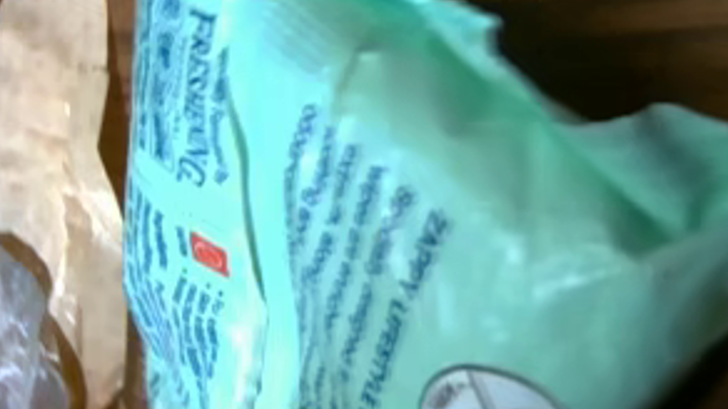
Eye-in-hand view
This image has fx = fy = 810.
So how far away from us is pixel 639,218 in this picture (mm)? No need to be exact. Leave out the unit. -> 60
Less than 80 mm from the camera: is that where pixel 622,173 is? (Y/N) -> Y
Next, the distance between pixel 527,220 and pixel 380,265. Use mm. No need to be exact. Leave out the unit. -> 15
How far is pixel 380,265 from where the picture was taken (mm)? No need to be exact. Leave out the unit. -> 71
